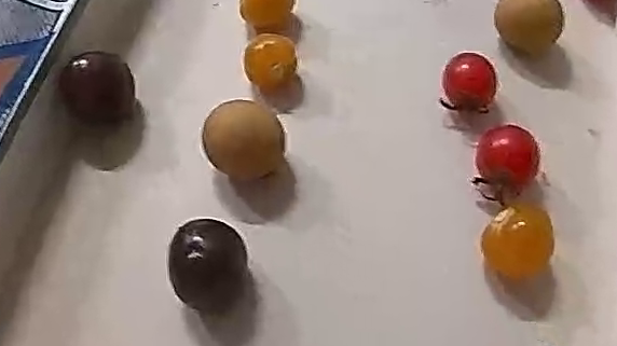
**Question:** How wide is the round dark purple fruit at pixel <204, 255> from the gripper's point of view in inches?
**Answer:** Just about 0.9 inches.

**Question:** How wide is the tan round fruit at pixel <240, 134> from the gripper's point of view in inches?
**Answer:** Just about 1.1 inches.

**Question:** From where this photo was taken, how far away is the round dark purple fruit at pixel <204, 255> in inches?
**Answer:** It's 7.6 inches away.

